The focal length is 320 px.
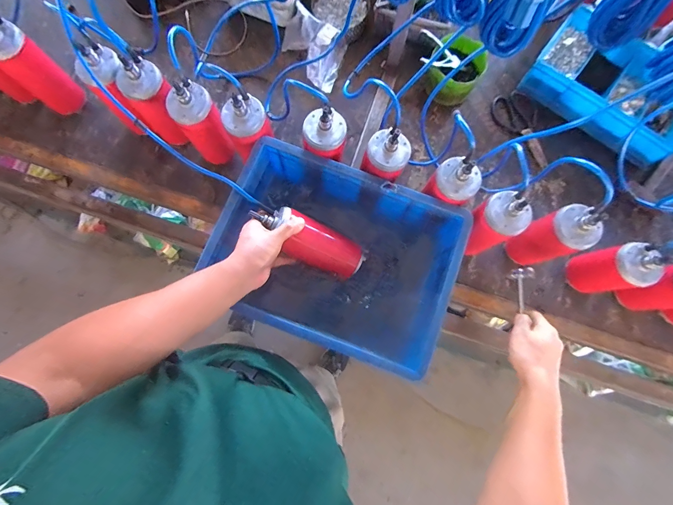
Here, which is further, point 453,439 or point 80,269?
point 80,269

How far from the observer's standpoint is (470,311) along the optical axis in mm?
1204

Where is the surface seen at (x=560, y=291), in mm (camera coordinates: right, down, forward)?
(468, 81, 677)

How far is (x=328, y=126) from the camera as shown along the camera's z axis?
0.540 meters

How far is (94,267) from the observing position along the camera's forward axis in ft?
5.135

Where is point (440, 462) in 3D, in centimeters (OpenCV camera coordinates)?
(39.5, 79.4, 122.5)

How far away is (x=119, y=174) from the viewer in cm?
71.4

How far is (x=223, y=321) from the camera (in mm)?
1330

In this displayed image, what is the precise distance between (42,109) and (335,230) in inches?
28.69

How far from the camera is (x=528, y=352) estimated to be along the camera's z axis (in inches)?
18.79

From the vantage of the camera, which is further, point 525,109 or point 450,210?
point 525,109

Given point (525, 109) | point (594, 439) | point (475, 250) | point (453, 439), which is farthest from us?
point (594, 439)

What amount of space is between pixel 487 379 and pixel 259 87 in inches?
51.38

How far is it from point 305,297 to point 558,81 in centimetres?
71.4

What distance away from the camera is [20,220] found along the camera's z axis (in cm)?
139.7

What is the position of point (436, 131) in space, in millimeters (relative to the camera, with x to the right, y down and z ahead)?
(228, -277, 741)

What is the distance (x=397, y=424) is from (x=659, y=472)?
43.37 inches

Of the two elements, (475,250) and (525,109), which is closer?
(475,250)

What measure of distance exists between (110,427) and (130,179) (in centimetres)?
60.9

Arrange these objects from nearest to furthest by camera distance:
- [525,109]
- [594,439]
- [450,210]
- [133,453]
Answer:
1. [133,453]
2. [450,210]
3. [525,109]
4. [594,439]

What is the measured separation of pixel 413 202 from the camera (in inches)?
22.17

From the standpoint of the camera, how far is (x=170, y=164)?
2.351 ft

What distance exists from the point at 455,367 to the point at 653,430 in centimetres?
82.0
